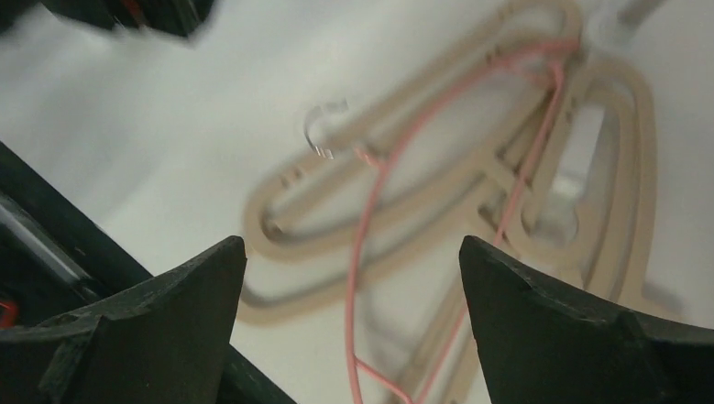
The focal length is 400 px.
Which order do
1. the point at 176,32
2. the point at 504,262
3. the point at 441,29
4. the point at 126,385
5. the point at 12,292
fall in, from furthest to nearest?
the point at 441,29 → the point at 12,292 → the point at 176,32 → the point at 504,262 → the point at 126,385

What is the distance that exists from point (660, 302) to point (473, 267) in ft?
1.07

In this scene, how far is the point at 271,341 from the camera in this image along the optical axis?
13.34 inches

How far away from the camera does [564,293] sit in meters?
0.09

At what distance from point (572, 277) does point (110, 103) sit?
0.47 m

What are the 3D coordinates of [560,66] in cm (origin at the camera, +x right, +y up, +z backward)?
(21.3, 14.2, -41.0)

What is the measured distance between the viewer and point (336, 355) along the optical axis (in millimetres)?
337

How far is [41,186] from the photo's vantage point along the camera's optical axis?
0.37 m

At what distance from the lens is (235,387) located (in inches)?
12.96

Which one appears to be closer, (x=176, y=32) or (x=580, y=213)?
(x=176, y=32)

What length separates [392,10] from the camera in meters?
0.43

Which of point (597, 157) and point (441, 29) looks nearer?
point (597, 157)

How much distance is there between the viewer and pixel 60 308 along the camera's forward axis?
1.076 feet

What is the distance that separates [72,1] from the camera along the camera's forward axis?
0.20 metres

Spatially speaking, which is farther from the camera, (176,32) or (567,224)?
(567,224)

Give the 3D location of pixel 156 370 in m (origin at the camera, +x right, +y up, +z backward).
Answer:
(-0.042, -0.035, -0.082)

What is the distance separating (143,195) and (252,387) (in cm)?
20.3

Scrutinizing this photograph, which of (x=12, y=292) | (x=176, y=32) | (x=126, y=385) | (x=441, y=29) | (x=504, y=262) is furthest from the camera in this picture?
(x=441, y=29)

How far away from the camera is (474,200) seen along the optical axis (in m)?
0.37

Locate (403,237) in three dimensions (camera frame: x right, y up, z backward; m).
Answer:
(0.043, -0.033, -0.362)

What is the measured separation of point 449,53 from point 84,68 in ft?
1.26

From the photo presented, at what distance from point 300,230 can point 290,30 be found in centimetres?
22.2

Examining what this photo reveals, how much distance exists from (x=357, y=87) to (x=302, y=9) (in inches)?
4.55
